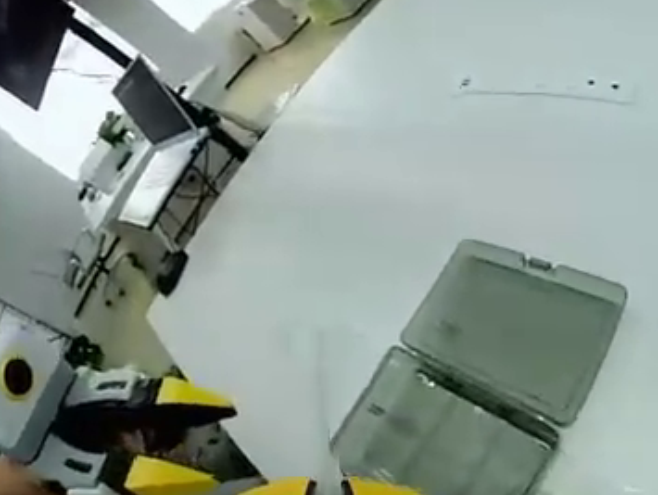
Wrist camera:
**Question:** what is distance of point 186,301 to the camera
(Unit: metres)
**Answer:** About 0.696 metres.

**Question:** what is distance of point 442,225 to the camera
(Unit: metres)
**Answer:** About 0.423 metres.

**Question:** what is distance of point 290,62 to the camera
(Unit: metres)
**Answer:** About 3.777 metres.

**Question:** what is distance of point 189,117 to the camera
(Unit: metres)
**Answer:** About 0.816 metres.

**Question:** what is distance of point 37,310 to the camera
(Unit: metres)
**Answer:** About 3.483 metres.

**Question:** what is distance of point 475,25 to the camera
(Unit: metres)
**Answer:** About 0.627 metres.

